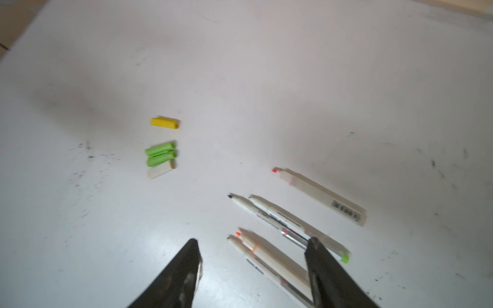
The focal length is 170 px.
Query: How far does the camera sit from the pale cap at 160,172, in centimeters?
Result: Somewhere near 25.5 cm.
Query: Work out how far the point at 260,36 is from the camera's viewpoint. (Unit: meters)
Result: It's 0.289 m away.
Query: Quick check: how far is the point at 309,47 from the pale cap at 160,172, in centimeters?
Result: It comes to 29.0 cm.
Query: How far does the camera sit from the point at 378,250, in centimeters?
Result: Close to 19.9 cm.
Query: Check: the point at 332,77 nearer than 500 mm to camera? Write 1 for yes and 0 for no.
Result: 1
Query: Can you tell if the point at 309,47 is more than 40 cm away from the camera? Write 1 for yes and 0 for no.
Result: 0
